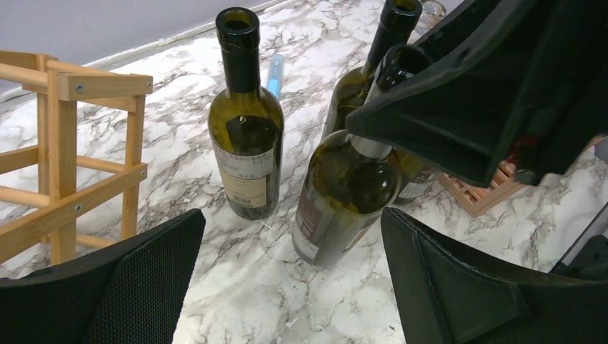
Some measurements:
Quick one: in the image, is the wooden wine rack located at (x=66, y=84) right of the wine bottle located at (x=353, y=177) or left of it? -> left
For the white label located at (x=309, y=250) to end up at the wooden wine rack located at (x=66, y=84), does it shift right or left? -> left
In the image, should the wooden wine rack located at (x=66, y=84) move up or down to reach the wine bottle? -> down
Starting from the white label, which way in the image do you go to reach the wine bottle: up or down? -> up
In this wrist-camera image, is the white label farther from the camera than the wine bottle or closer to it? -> farther
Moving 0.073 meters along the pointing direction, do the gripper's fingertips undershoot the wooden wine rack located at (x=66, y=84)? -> Yes
